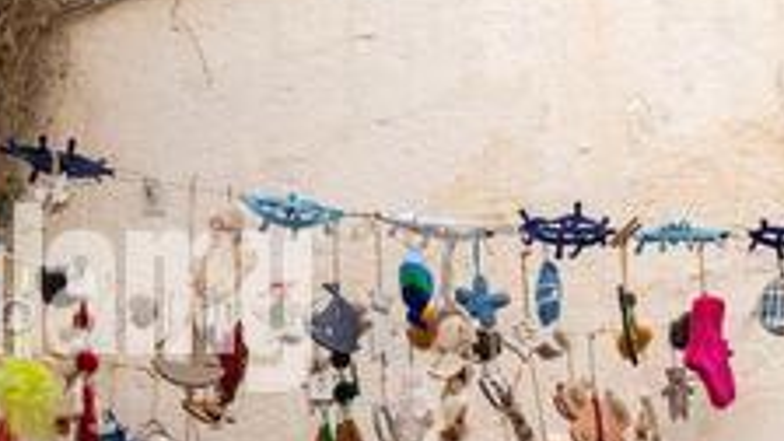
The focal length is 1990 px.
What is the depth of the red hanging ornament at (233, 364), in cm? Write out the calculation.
Edges: (235, 321), (231, 404)
Real size: about 24.7 cm
Apparent size = sqrt((235 - 231)^2 + (404 - 321)^2) = 83 px
Distance = focal length * real size / apparent size = 1990 * 24.7 / 83 = 592.2 cm
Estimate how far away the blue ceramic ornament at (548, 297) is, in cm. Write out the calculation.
Edges: (548, 258), (548, 327)
Real size: about 19.1 cm
Apparent size = 327 - 258 = 69 px
Distance = focal length * real size / apparent size = 1990 * 19.1 / 69 = 550.9 cm
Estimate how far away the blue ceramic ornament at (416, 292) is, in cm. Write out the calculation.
Edges: (409, 248), (423, 324)
Real size: about 21.6 cm
Apparent size = sqrt((423 - 409)^2 + (324 - 248)^2) = 77 px
Distance = focal length * real size / apparent size = 1990 * 21.6 / 77 = 558.2 cm
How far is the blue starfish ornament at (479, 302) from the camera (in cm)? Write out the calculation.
Edges: (457, 287), (498, 320)
Real size: about 14.9 cm
Apparent size = sqrt((498 - 457)^2 + (320 - 287)^2) = 53 px
Distance = focal length * real size / apparent size = 1990 * 14.9 / 53 = 559.5 cm
